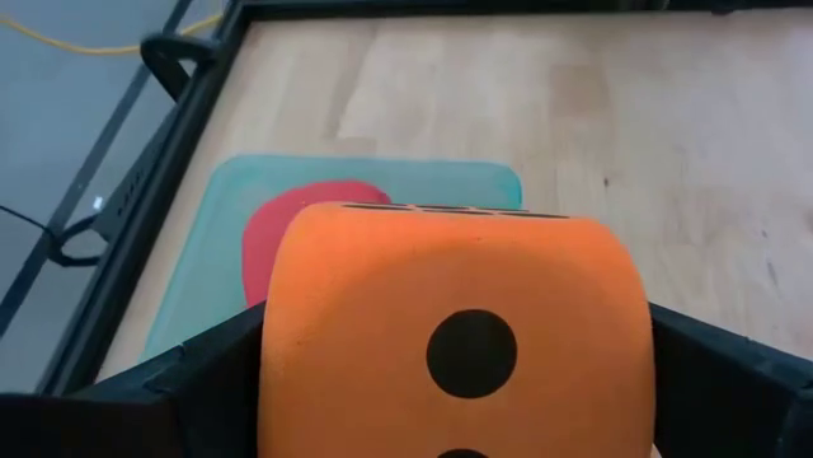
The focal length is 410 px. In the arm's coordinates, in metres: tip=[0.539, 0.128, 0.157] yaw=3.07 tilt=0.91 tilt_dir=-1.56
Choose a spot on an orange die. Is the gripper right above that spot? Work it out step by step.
Orange die: pixel (459, 293)
Going straight down, the gripper lands at: (447, 305)
Offset right in the image: about 0.002 m
Offset up in the image: about -0.012 m, after correcting for the viewing angle (in raw pixels, the point is above the landing spot)
Image right, in the arm's axes = (cos(yaw), sin(yaw)) = (cos(3.07), sin(3.07)) = (-0.997, 0.072)
Image up, in the arm's axes = (-sin(yaw), cos(yaw)) = (-0.072, -0.997)
Move = offset right * image right + offset up * image up = 0.002 * (-0.997, 0.072) + (-0.012) * (-0.072, -0.997) = (-0.001, 0.012) m
Goal = tip + move = (0.539, 0.128) + (-0.001, 0.012) = (0.538, 0.140) m
Length of the move = sqrt((-0.001)^2 + 0.012^2) = 0.012 m
Lined up (within 0.02 m)? 0.012 < 0.02, so yes
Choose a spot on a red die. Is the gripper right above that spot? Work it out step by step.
Red die: pixel (299, 223)
Going straight down, the gripper lands at: (447, 305)
Offset right in the image: about -0.029 m
Offset up in the image: about 0.005 m
Image right, in the arm's axes = (cos(yaw), sin(yaw)) = (cos(3.07), sin(3.07)) = (-0.997, 0.072)
Image up, in the arm's axes = (-sin(yaw), cos(yaw)) = (-0.072, -0.997)
Move = offset right * image right + offset up * image up = -0.029 * (-0.997, 0.072) + 0.005 * (-0.072, -0.997) = (0.029, -0.007) m
Goal = tip + move = (0.539, 0.128) + (0.029, -0.007) = (0.568, 0.121) m
Length of the move = sqrt(0.029^2 + (-0.007)^2) = 0.030 m
Lined up (within 0.02 m)? 0.030 >= 0.02, so no
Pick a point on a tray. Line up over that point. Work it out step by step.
Tray: pixel (380, 172)
Going straight down, the gripper lands at: (447, 305)
Offset right in the image: about -0.048 m
Offset up in the image: about 0.160 m
Image right, in the arm's axes = (cos(yaw), sin(yaw)) = (cos(3.07), sin(3.07)) = (-0.997, 0.072)
Image up, in the arm's axes = (-sin(yaw), cos(yaw)) = (-0.072, -0.997)
Move = offset right * image right + offset up * image up = -0.048 * (-0.997, 0.072) + 0.160 * (-0.072, -0.997) = (0.036, -0.163) m
Goal = tip + move = (0.539, 0.128) + (0.036, -0.163) = (0.575, -0.035) m
Length of the move = sqrt(0.036^2 + (-0.163)^2) = 0.167 m
Lined up before moving (within 0.02 m)? 0.167 >= 0.02, so no
